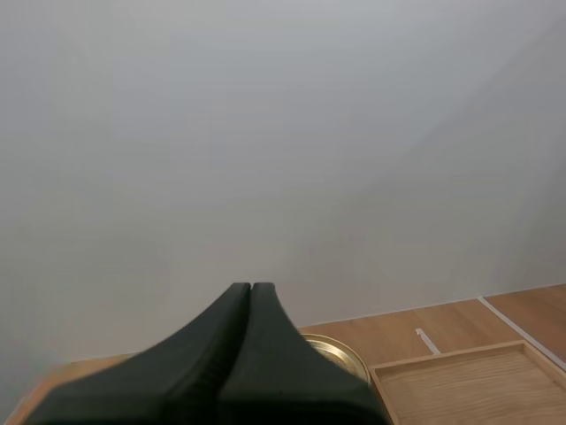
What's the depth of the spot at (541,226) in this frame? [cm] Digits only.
66.7

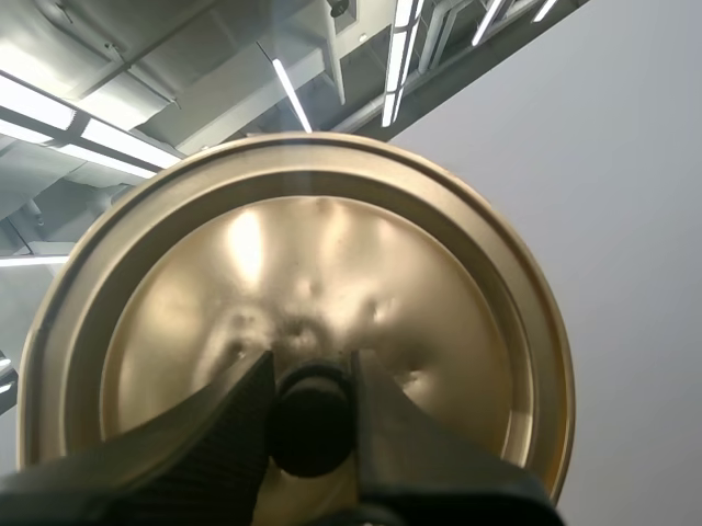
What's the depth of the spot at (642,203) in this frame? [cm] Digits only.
39.7

